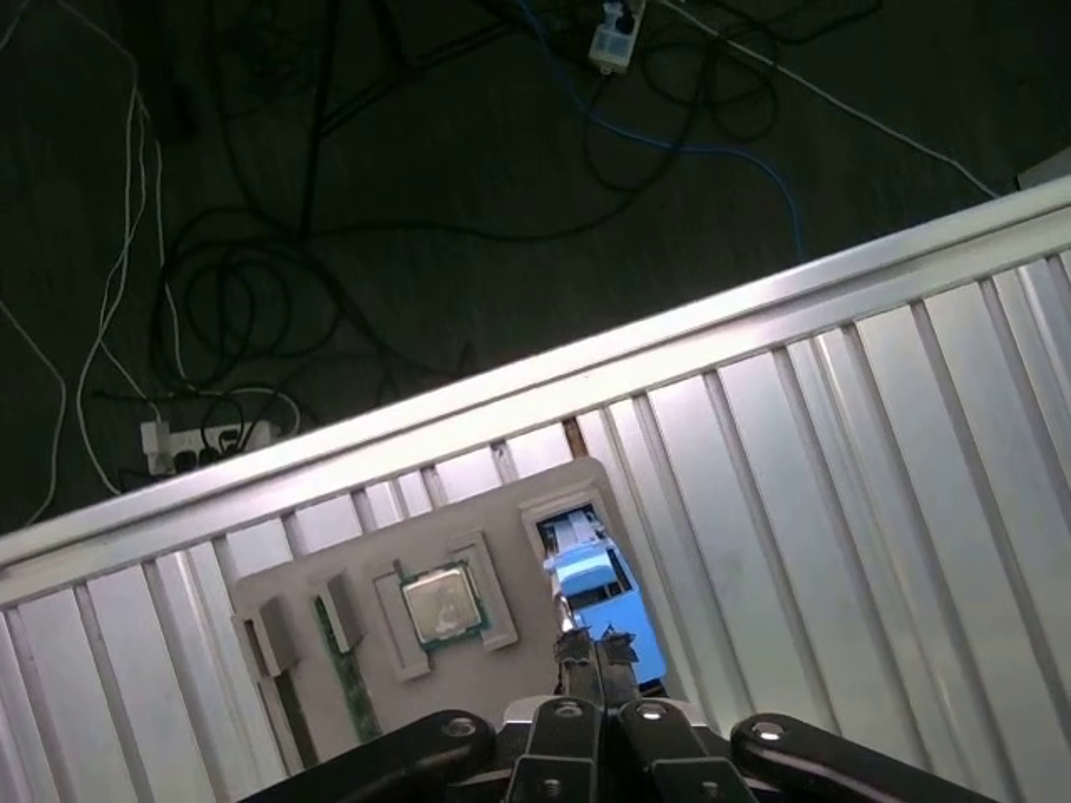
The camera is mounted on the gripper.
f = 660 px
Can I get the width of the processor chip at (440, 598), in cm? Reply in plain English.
To grasp the processor chip at (440, 598), the gripper must open about 3.3 centimetres.
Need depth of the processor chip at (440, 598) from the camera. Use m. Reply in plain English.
The processor chip at (440, 598) appears at a camera distance of 0.328 metres.
